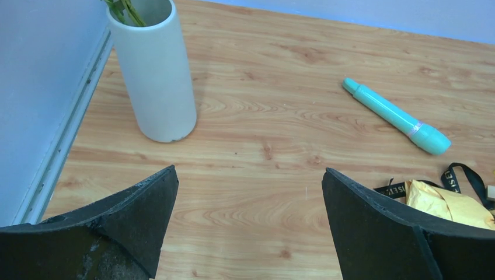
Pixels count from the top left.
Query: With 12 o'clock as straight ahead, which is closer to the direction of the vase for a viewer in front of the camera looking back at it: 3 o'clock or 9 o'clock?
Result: 3 o'clock.
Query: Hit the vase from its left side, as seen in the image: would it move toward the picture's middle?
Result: Yes.
